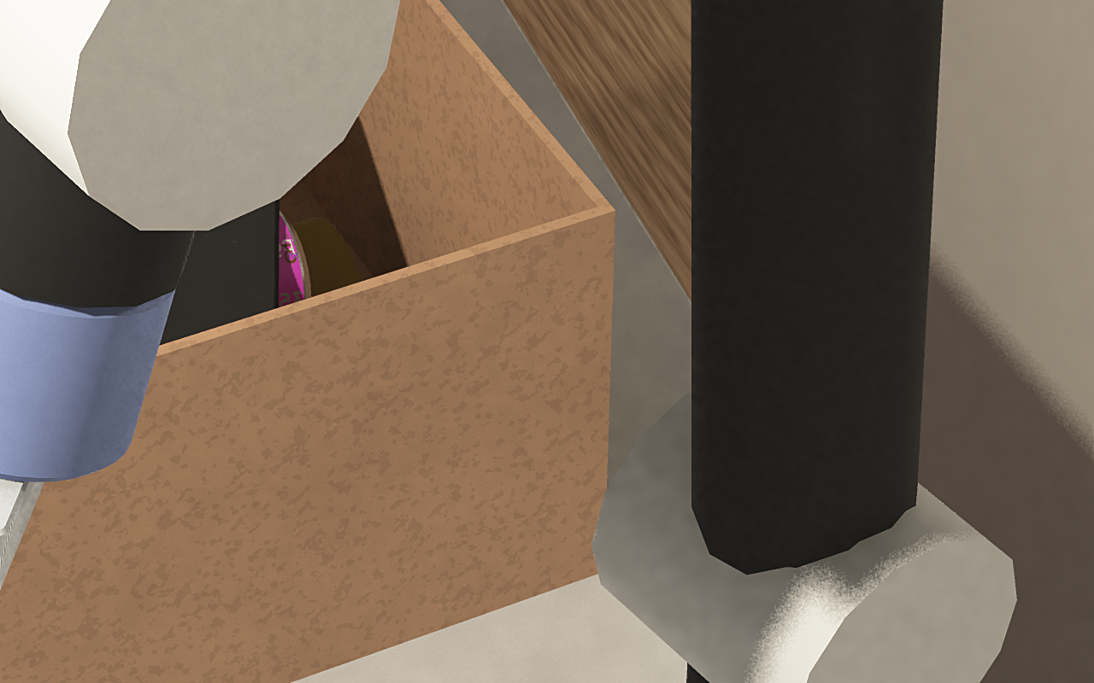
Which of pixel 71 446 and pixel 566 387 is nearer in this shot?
pixel 71 446

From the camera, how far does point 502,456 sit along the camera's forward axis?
1.399 meters

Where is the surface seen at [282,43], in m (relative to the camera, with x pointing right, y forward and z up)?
(-0.057, 0.858, 0.064)

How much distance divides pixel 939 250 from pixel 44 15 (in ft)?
3.938

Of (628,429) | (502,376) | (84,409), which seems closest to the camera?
(84,409)

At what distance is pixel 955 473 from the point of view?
80.29 inches

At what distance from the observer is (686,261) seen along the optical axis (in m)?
2.572

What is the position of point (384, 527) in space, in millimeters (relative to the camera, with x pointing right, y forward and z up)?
(-57, 1392, -65)

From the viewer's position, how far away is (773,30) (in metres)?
1.008

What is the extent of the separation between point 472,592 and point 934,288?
62.8 cm

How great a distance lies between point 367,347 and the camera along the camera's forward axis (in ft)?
4.377

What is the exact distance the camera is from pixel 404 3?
4.792 feet

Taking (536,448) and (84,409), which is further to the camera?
(536,448)

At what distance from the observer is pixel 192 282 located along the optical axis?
139.5 centimetres

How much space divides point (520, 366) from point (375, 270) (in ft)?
0.702

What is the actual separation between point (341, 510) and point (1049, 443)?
0.622m

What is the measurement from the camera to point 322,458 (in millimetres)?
1356

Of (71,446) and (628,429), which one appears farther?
(628,429)

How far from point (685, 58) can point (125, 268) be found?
6.135 ft

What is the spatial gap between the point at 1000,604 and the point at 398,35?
40.5cm

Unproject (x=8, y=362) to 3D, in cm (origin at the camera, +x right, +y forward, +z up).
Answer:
(-12.0, 88.9, -0.5)

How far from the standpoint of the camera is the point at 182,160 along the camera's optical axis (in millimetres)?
858

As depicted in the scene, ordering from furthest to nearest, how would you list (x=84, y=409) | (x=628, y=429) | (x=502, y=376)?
(x=628, y=429) → (x=502, y=376) → (x=84, y=409)
